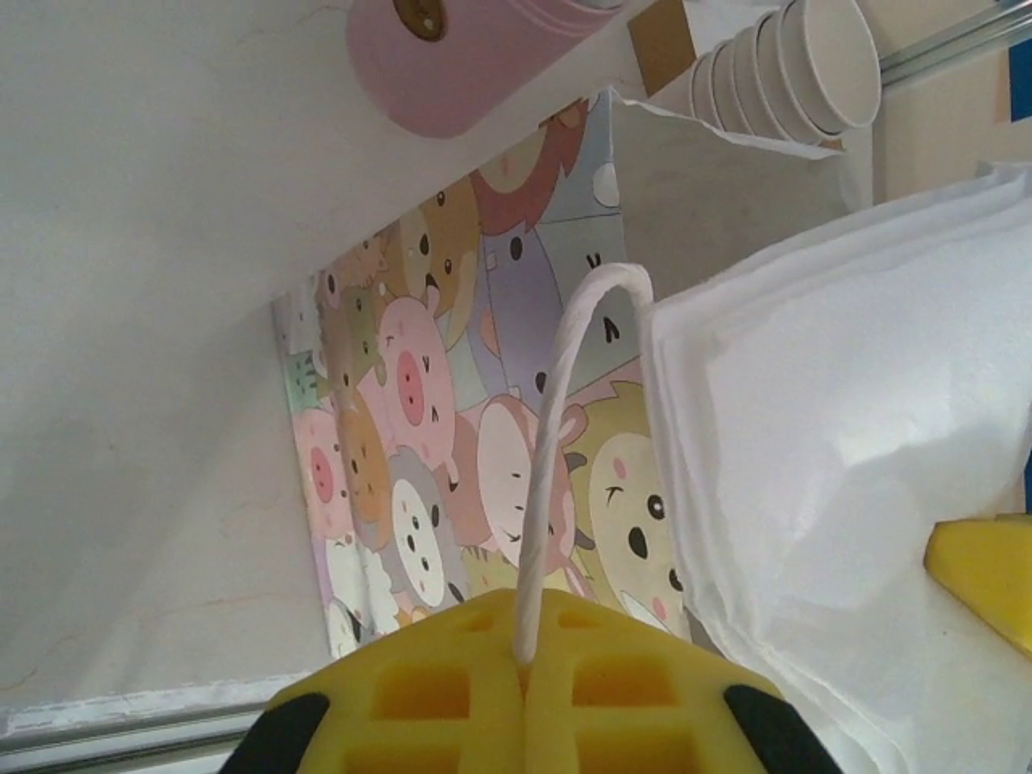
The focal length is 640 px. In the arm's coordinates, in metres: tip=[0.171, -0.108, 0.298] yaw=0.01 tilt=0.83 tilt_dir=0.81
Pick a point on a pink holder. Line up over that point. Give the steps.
Pink holder: at (468, 49)
Spot straight below the gripper: (188, 506)
Error right in the image: about 0.109 m
Error up in the image: about 0.240 m
Image right, in the arm's axes = (cos(yaw), sin(yaw)) = (cos(0.01), sin(0.01)) = (1.000, 0.010)
Image up, in the arm's axes = (-sin(yaw), cos(yaw)) = (-0.010, 1.000)
Move = error right * image right + error up * image up = 0.109 * (1.000, 0.010) + 0.240 * (-0.010, 1.000) = (0.107, 0.241) m
Goal = tip + move = (0.171, -0.108) + (0.107, 0.241) = (0.278, 0.133) m
Distance to move = sqrt(0.107^2 + 0.241^2) = 0.264 m
Already lined up (within 0.02 m)? 0.264 >= 0.02, so no
